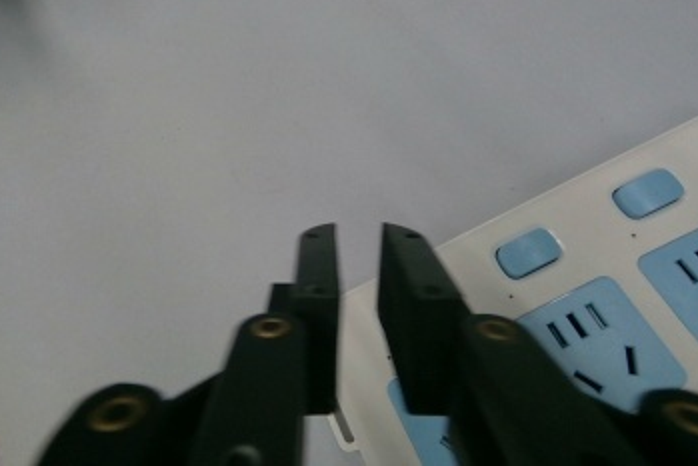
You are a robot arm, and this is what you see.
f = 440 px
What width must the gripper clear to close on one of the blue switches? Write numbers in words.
twelve millimetres
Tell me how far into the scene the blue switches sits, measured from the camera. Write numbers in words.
one hundred thirty-six millimetres
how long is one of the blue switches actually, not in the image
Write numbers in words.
nineteen millimetres
